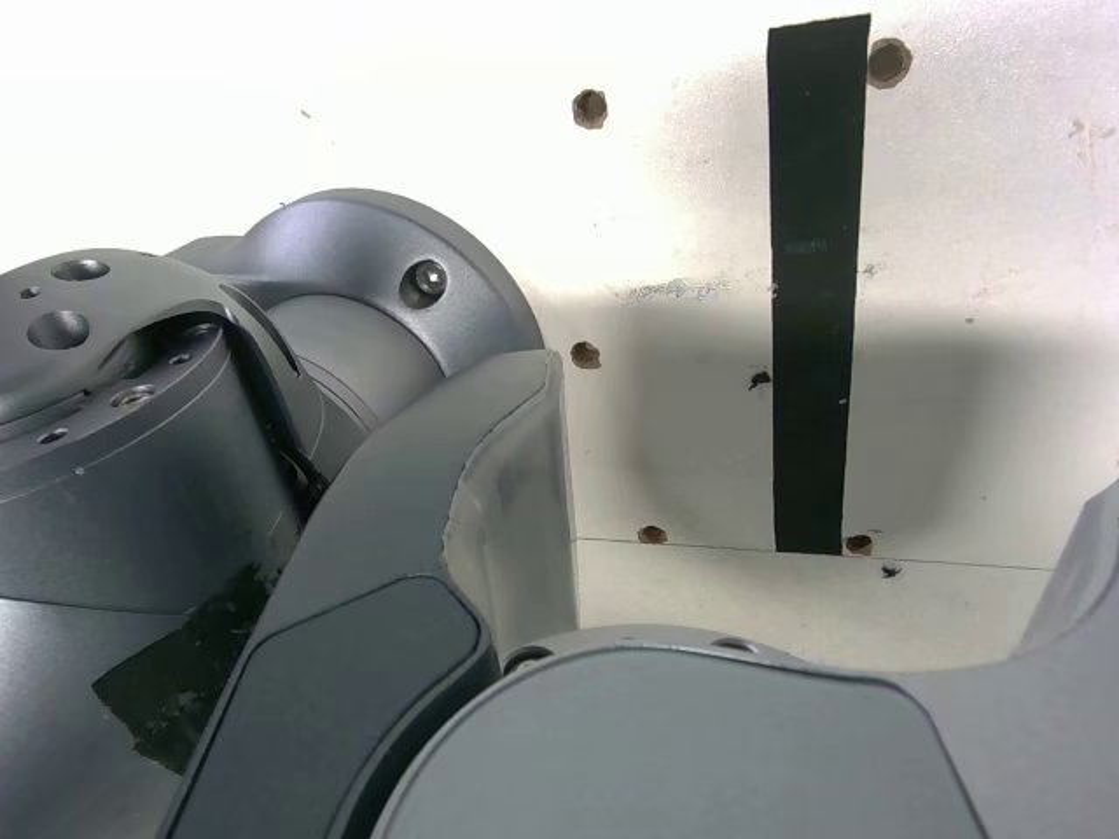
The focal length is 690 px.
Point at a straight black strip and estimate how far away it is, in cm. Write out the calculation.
Position in the image: (815, 282)
Edges: (771, 284), (855, 284)
Span in pixels = 855 - 771 = 84 px
Physical span ≈ 2.0 cm
Distance from the camera = focal length * physical span / span in pixels = 690 * 2.0 / 84 = 16.4 cm
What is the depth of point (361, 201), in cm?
18.3
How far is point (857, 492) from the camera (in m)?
0.20
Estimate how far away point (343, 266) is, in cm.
18.2
